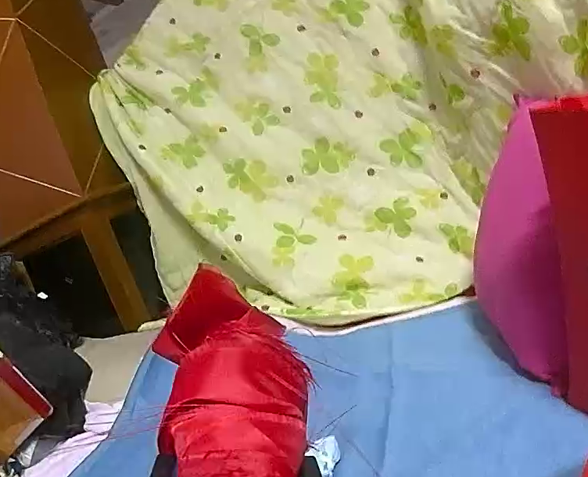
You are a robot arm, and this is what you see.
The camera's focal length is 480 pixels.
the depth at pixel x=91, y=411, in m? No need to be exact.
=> 0.90 m.
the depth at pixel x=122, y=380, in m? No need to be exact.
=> 0.94 m.
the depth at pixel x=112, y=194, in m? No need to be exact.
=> 1.26 m.
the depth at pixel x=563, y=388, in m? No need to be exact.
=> 0.49 m.
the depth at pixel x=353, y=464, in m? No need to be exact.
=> 0.50 m.
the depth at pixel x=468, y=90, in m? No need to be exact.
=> 0.88 m.
